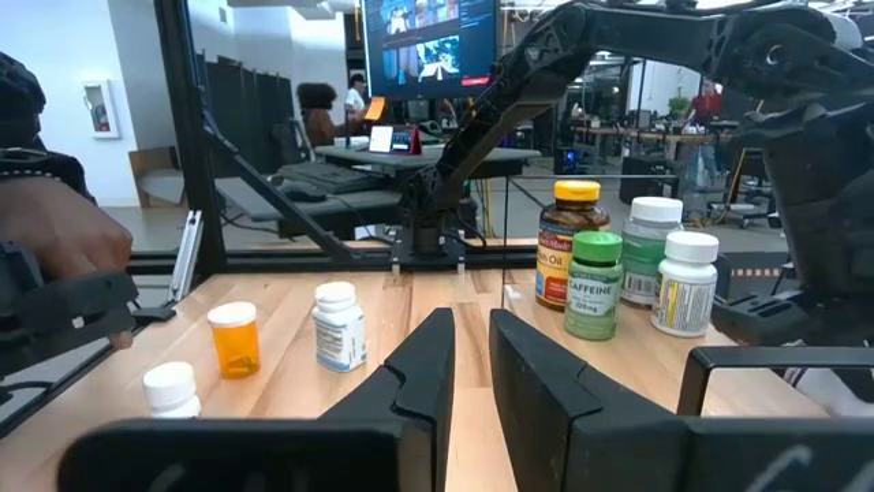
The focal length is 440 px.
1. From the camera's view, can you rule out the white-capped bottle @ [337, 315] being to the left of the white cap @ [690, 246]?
No
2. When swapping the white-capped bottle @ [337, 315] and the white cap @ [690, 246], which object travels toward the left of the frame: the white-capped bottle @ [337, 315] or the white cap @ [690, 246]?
The white cap
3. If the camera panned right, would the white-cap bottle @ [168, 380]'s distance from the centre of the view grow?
Yes
